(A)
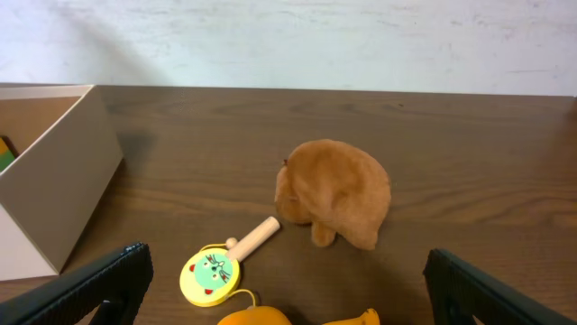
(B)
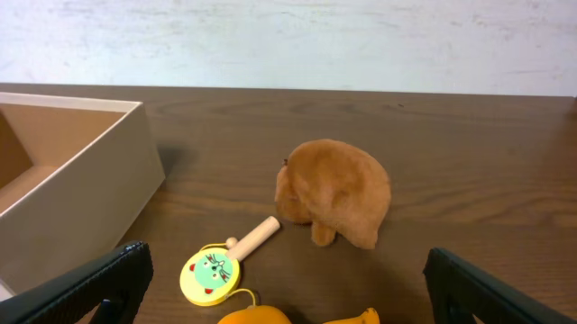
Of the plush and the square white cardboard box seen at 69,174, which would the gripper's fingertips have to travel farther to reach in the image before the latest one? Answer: The square white cardboard box
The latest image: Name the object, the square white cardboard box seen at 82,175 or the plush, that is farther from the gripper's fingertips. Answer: The square white cardboard box
